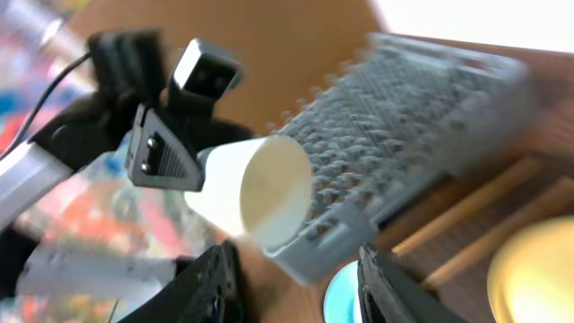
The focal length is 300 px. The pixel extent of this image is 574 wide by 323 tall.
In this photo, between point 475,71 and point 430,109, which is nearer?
point 475,71

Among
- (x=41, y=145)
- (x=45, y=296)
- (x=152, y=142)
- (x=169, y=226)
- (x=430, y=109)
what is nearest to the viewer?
(x=152, y=142)

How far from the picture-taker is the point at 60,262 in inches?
16.22

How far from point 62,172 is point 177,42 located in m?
0.63

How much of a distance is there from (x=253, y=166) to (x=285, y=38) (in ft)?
2.74

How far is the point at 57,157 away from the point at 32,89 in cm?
76.0

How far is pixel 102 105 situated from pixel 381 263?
31.9cm

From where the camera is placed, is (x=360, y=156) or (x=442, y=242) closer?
(x=442, y=242)

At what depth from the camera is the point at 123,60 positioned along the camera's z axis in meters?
0.29

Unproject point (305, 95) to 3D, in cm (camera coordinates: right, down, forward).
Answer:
(6.2, -22.2, 100.2)

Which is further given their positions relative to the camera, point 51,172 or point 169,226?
point 169,226

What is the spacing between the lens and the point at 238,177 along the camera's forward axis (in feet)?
0.53

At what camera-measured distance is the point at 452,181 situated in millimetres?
481

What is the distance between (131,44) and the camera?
0.916ft

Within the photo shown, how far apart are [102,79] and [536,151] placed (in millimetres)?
571

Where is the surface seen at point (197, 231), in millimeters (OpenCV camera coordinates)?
(-337, 265, 1114)

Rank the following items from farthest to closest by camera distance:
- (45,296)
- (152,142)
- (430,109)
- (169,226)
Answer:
(169,226), (430,109), (45,296), (152,142)

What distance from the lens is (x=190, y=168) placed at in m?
0.20

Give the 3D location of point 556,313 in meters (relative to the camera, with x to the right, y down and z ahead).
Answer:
(0.281, 0.159, 0.310)

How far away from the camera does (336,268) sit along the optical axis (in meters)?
0.51

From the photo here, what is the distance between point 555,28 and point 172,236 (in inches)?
47.80

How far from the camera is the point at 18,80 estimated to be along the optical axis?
827mm

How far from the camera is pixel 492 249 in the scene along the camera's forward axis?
1.257 feet
